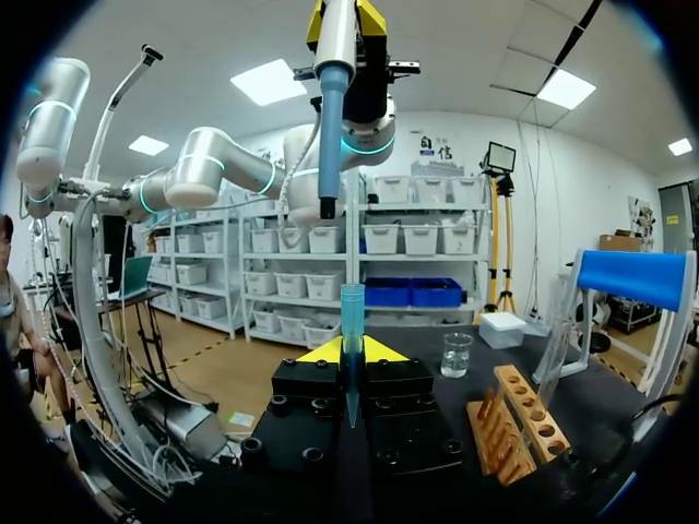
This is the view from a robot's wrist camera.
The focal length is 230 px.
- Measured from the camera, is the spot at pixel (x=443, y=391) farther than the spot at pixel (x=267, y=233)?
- no
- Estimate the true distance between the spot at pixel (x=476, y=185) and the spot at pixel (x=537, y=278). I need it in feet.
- approx. 4.6 ft
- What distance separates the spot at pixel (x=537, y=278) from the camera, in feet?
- approx. 6.6 ft
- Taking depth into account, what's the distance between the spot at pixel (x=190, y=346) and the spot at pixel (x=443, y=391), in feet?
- approx. 8.3 ft
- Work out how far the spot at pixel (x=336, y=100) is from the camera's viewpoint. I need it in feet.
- approx. 0.3 ft
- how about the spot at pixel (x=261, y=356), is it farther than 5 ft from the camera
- yes
